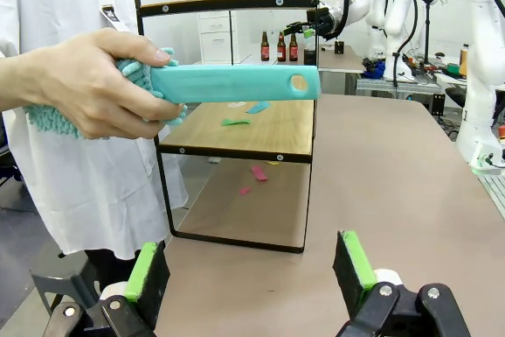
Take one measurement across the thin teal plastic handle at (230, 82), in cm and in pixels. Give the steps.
True size ≈ 13.6 cm
Endpoints: (153, 84), (319, 80)
Size in pixels = sqrt((319 - 153)^2 + (84 - 80)^2) = 166 px
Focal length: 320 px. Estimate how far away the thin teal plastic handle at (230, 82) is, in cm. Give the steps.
Depth = focal length * true size / size in pixels = 320 * 13.6 / 166 = 26.2 cm
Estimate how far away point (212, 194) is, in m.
0.593
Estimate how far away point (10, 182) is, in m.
2.211
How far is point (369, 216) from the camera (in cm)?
49.5
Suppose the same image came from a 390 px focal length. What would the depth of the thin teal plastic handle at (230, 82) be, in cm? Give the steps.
Depth = focal length * true size / size in pixels = 390 * 13.6 / 166 = 32.0 cm
